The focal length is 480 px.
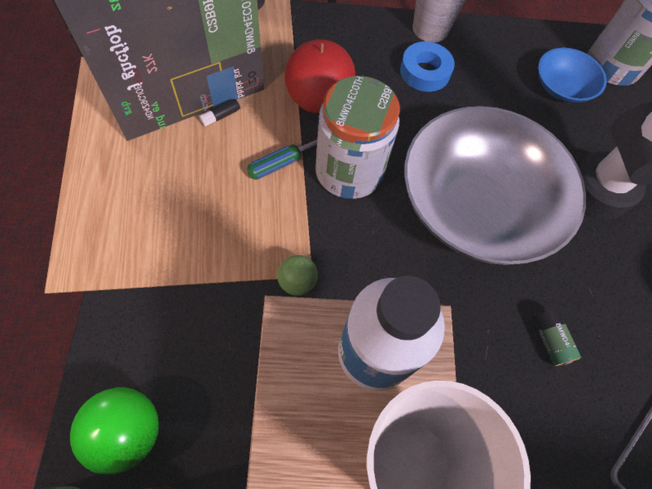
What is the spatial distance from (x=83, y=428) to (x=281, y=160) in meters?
0.316

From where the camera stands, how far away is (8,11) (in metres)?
1.783

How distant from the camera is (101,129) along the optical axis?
55.7cm

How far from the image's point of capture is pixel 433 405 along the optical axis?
0.909 ft

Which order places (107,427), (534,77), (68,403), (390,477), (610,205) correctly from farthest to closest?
(534,77) > (610,205) > (68,403) > (107,427) > (390,477)

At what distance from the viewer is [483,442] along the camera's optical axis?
10.49 inches

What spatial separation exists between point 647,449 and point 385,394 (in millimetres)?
289

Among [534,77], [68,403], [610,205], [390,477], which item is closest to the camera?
[390,477]

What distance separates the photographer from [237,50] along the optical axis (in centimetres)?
52.1

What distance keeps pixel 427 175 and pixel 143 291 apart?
32.7 centimetres

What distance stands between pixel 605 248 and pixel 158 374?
19.12 inches

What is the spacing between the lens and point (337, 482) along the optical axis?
1.004ft

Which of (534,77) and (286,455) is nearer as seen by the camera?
(286,455)

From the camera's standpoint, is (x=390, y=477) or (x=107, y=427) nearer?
(x=390, y=477)

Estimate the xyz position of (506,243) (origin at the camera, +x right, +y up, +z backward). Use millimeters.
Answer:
(194, 1, -520)

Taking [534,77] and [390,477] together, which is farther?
[534,77]

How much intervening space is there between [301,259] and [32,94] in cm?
160.8

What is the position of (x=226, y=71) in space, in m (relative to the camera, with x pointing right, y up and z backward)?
(-0.110, 0.193, -0.538)

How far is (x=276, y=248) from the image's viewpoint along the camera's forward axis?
0.509m

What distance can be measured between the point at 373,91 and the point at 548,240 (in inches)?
9.26

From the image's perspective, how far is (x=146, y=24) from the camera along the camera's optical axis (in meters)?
0.441

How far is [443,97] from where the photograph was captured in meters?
0.609

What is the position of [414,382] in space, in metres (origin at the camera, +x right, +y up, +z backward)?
(0.061, -0.095, -0.334)
